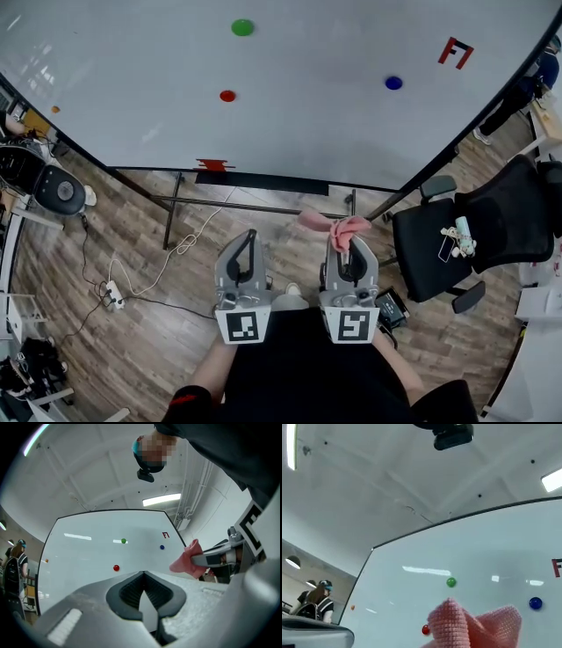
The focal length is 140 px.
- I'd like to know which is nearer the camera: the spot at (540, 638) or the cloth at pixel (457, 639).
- The cloth at pixel (457, 639).
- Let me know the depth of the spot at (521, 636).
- 0.2 meters.
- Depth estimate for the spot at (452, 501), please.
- 2.9 meters.
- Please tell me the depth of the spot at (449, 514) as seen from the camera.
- 3.2 meters.
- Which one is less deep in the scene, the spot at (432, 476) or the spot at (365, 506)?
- The spot at (432, 476).
